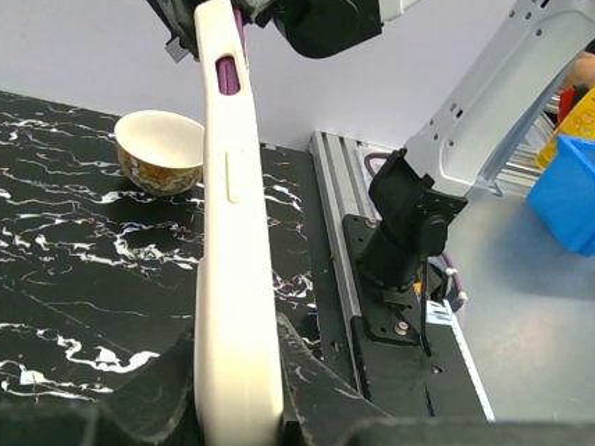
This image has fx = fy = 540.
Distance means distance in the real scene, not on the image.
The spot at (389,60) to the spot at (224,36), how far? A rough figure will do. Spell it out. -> Seventy-one centimetres
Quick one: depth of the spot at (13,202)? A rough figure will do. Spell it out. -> Fifty-four centimetres
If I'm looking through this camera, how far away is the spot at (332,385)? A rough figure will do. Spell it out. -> Nine centimetres
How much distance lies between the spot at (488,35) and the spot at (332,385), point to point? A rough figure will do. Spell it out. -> Eighty-three centimetres
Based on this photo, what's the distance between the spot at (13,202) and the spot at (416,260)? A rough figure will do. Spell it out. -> Forty-three centimetres
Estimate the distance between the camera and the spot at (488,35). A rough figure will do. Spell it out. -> Eighty-two centimetres
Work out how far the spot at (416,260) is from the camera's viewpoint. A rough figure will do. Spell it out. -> Fifty-nine centimetres
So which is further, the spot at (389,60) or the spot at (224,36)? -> The spot at (389,60)
